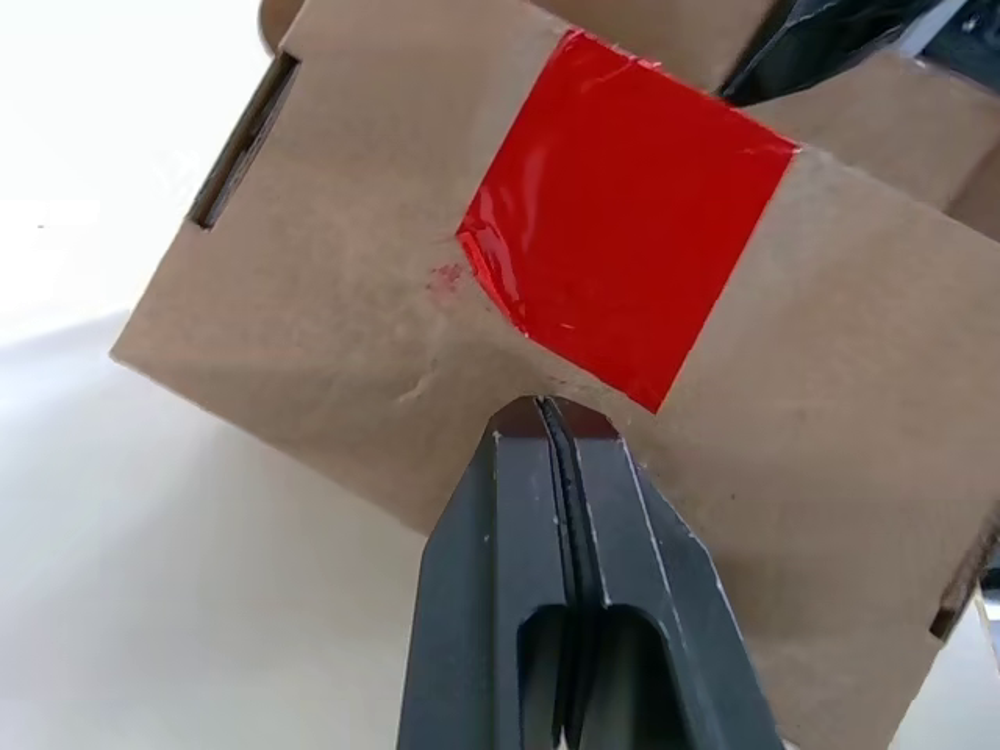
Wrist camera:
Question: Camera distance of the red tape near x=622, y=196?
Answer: 10.0cm.

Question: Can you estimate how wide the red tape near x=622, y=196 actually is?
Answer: 4.3cm.

